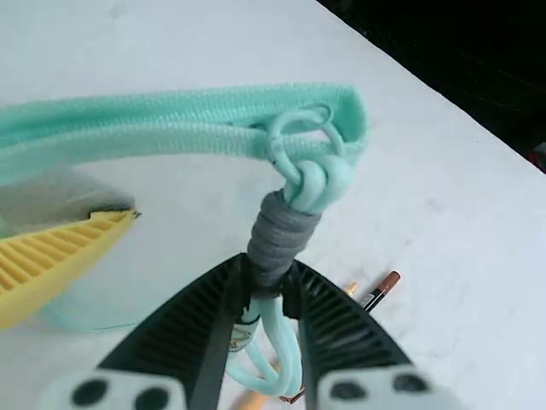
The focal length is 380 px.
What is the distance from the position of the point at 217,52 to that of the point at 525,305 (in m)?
0.37

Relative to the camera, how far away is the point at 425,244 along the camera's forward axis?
35.1 centimetres

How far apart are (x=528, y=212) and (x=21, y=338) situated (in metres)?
0.45

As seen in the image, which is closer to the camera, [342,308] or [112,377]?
[112,377]

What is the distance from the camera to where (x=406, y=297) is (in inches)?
12.90

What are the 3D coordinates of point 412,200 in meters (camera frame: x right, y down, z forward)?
(0.124, -0.005, 0.365)

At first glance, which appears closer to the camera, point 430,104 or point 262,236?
point 262,236

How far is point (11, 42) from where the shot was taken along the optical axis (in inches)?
13.16

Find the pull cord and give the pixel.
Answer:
(281,231)

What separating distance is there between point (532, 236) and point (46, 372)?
0.42m

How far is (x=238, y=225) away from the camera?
318mm

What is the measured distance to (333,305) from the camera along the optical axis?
0.354 feet

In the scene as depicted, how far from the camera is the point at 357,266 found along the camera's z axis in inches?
12.94

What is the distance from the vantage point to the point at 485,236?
366 millimetres

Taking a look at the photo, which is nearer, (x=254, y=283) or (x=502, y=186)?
(x=254, y=283)

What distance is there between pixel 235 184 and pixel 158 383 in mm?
261

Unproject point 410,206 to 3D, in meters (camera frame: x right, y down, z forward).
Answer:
(0.122, 0.001, 0.363)

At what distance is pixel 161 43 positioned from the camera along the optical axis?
368 mm
